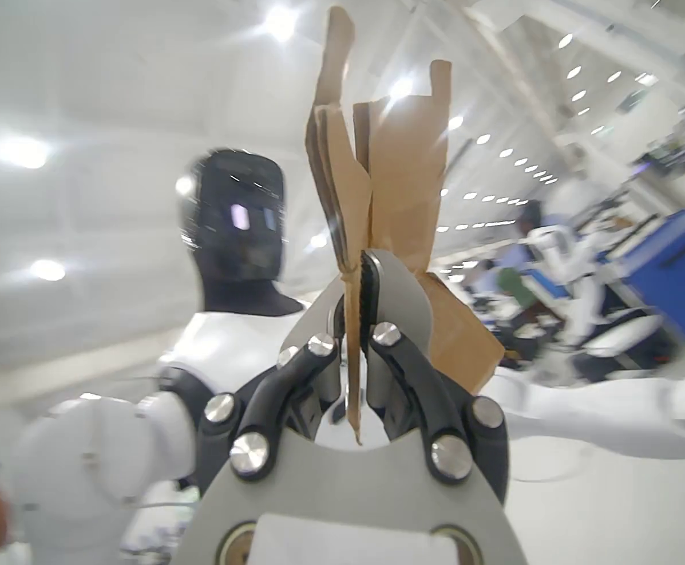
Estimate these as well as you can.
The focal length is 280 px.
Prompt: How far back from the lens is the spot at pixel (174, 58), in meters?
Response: 2.931 meters.

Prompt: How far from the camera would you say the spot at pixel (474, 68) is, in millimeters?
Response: 4565 millimeters.

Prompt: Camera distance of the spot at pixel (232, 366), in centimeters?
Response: 33.0 centimeters.

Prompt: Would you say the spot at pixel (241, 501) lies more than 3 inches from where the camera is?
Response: No.

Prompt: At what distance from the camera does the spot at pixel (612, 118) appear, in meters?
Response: 4.792 meters.

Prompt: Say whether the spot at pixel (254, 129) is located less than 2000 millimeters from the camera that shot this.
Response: No.

